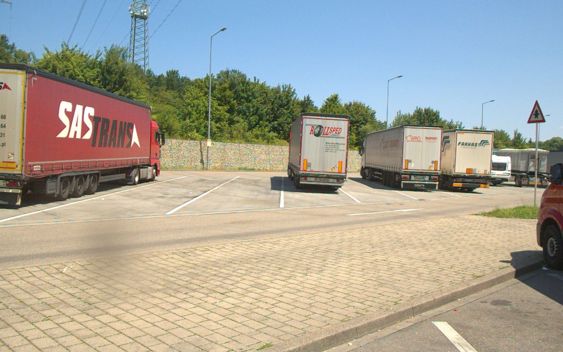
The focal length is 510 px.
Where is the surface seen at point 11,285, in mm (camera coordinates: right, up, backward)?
(-3002, -1155, -5728)

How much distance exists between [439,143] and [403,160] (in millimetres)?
3077

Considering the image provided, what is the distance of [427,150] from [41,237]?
2594cm

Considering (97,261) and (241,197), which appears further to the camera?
(241,197)

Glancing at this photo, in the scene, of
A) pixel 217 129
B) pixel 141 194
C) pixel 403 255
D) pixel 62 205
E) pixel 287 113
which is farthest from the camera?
pixel 287 113

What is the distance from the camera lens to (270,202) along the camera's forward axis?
20.5 m

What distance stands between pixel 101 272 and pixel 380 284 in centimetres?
352

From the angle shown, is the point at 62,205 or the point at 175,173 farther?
the point at 175,173

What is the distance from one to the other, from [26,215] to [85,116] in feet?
19.2

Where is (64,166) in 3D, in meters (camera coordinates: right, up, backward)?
(-7.38, 0.30, -17.38)

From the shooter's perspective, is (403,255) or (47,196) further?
(47,196)

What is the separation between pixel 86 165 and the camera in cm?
1939

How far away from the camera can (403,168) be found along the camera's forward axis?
1257 inches

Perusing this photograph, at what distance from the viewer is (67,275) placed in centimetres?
626

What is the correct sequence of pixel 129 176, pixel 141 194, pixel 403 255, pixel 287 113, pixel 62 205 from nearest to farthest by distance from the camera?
pixel 403 255
pixel 62 205
pixel 141 194
pixel 129 176
pixel 287 113

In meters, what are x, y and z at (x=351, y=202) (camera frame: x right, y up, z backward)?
(3.07, -1.11, -22.10)

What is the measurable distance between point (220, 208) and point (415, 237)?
898cm

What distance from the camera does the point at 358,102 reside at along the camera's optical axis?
74.8 meters

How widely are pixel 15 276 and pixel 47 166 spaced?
36.3 ft

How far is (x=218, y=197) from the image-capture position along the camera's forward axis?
21677 millimetres

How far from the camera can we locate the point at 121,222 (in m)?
13.3

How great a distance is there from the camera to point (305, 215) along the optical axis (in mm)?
15602

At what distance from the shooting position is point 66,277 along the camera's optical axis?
6.04 meters
